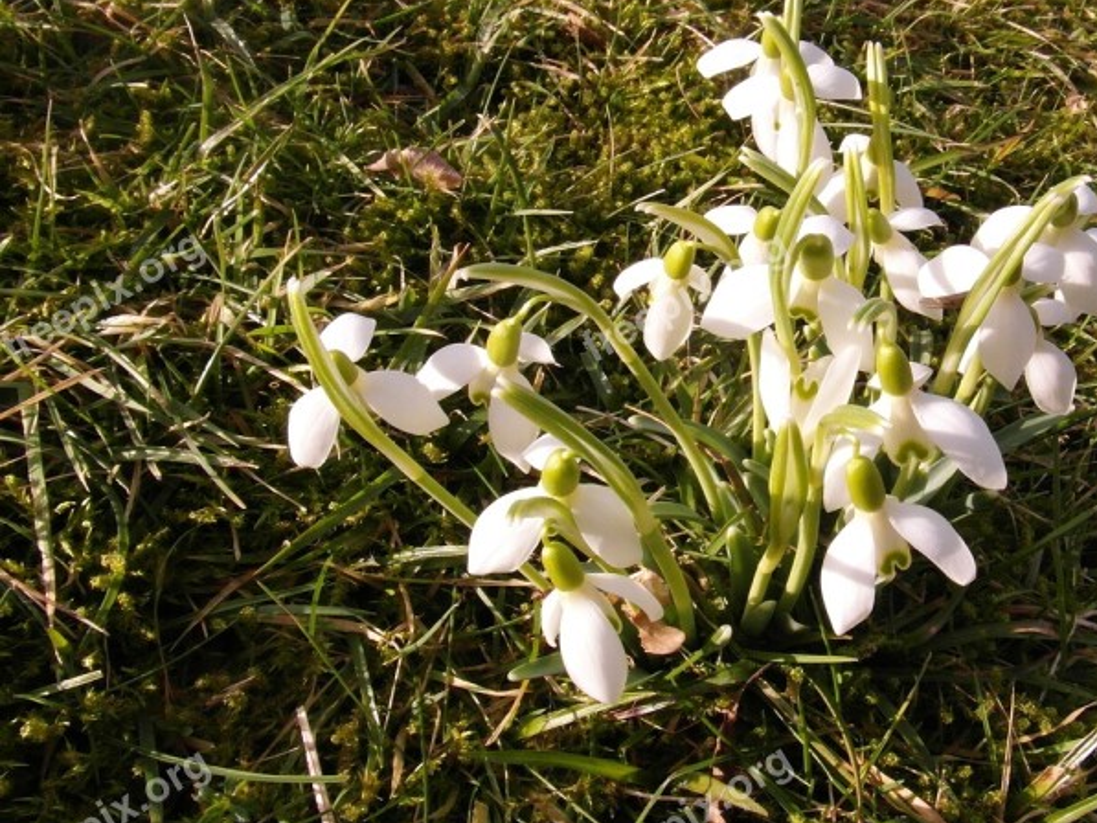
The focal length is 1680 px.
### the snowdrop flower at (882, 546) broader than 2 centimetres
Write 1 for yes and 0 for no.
1

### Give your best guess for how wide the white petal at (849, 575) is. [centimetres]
1 centimetre

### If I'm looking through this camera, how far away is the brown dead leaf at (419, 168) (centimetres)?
52 centimetres

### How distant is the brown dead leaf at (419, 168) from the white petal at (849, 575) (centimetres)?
25 centimetres

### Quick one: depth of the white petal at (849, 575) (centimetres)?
33 centimetres

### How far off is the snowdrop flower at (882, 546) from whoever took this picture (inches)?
13 inches

